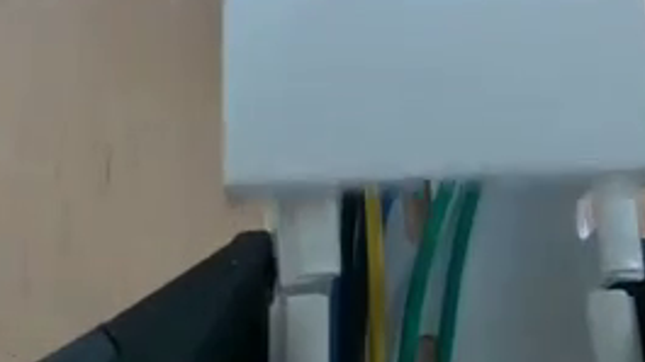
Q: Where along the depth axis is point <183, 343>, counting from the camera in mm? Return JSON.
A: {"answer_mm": 73}
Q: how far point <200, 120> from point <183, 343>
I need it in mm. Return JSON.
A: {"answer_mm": 75}
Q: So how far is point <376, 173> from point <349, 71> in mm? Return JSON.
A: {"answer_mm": 12}
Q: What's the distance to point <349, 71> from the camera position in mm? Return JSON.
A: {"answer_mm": 86}
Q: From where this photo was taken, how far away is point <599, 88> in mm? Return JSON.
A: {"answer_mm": 84}
